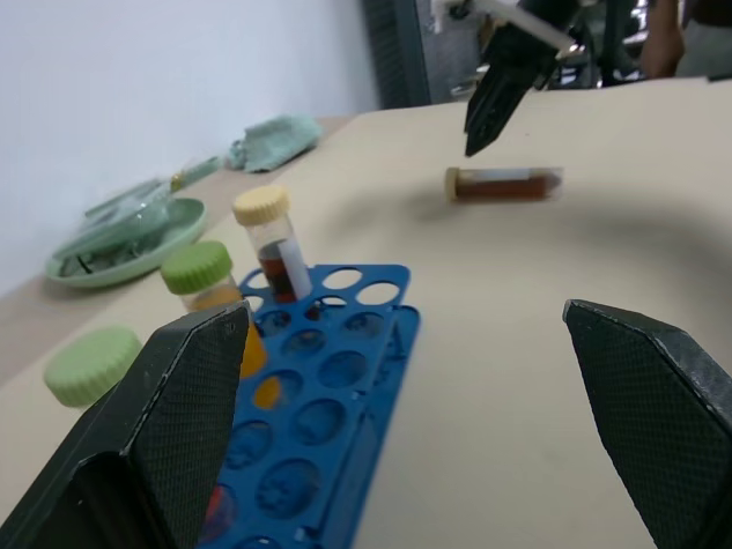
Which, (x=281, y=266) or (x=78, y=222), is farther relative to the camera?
(x=78, y=222)

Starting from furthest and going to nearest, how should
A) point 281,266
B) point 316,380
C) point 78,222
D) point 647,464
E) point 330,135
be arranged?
point 330,135, point 78,222, point 281,266, point 316,380, point 647,464

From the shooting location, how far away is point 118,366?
17.1 centimetres

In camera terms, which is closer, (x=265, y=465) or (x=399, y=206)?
(x=265, y=465)

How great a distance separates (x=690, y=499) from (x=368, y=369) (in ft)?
0.61

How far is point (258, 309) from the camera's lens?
0.31 m

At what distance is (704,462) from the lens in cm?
6.0

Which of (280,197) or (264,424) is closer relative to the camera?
(264,424)

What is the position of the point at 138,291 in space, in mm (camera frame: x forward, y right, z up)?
(488, -244, -19)

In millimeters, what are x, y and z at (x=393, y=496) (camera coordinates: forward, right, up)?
(222, 14, -109)

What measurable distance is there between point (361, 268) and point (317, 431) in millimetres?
136

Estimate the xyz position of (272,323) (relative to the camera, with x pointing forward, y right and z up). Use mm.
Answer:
(303, -62, -33)

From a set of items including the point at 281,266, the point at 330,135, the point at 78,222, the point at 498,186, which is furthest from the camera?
the point at 330,135

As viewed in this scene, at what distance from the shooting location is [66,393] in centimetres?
16.8

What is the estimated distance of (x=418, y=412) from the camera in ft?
0.86

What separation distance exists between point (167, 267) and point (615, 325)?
20.3cm

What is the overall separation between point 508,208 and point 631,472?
1.283ft

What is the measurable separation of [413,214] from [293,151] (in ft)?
1.16

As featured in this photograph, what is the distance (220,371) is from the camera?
0.08m

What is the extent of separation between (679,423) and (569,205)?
0.39 metres

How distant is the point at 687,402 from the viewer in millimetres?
63

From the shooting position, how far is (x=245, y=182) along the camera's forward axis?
720 millimetres

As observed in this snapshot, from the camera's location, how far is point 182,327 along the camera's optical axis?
0.255 feet
